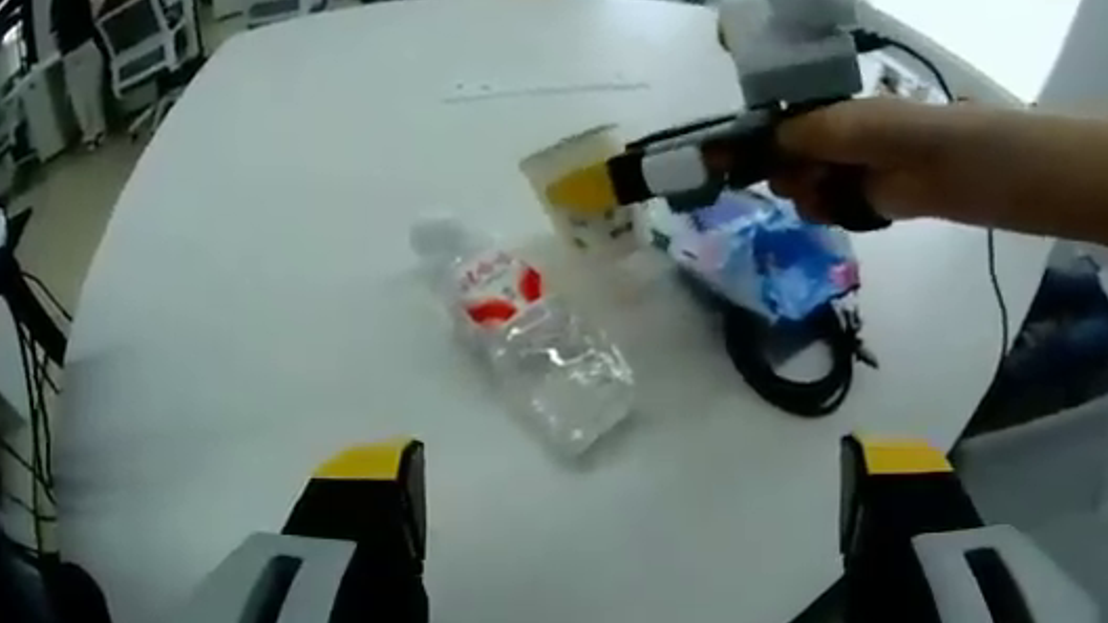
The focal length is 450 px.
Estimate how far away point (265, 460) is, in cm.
17.1
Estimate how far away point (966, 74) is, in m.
1.620
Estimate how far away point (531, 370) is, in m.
0.221
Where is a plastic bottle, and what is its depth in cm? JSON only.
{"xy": [559, 368], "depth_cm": 22.2}
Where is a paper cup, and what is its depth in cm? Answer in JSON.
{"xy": [605, 235], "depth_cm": 28.1}
